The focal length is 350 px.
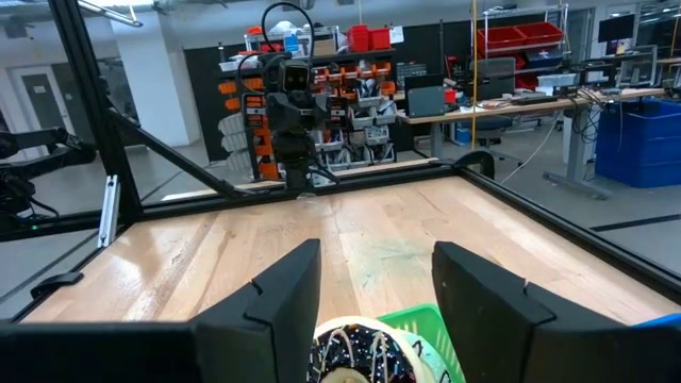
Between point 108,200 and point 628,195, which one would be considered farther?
point 628,195

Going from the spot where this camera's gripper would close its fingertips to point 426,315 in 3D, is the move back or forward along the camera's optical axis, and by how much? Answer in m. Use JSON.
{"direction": "forward", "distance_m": 0.170}

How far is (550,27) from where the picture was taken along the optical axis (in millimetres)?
4449

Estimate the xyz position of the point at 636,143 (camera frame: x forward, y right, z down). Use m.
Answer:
(2.568, 2.213, -0.379)

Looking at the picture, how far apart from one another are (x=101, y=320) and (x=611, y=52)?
571.7 cm

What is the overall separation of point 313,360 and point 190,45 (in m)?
5.42

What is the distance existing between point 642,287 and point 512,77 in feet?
11.24

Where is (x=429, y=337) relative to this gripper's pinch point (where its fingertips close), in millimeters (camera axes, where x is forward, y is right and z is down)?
(165, 59, 96)

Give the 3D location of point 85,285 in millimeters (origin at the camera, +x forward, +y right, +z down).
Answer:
(499, -375, 135)

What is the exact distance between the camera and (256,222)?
65.8 centimetres

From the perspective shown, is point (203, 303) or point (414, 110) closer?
point (203, 303)

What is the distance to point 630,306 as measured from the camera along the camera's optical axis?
1.094 feet

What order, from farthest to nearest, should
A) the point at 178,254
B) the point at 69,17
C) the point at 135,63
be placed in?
1. the point at 135,63
2. the point at 69,17
3. the point at 178,254

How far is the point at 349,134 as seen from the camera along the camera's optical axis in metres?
2.45

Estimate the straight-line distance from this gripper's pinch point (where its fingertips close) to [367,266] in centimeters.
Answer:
36.3

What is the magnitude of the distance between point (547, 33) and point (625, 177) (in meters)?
2.63

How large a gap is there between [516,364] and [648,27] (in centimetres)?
622.0

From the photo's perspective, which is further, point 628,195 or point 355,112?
point 628,195

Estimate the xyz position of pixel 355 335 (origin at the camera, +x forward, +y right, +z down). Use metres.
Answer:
(0.190, 0.008, 0.079)

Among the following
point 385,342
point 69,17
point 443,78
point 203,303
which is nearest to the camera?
point 385,342

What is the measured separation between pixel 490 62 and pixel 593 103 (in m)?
1.05

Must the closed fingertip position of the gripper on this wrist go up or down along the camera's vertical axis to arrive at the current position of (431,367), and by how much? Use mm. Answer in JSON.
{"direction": "down", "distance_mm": 102}

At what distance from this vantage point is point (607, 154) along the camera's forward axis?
2.84 metres

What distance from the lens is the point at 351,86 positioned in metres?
2.28

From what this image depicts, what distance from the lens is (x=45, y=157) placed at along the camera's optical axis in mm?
719

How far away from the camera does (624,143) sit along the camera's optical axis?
8.763ft

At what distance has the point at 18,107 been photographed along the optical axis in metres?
4.13
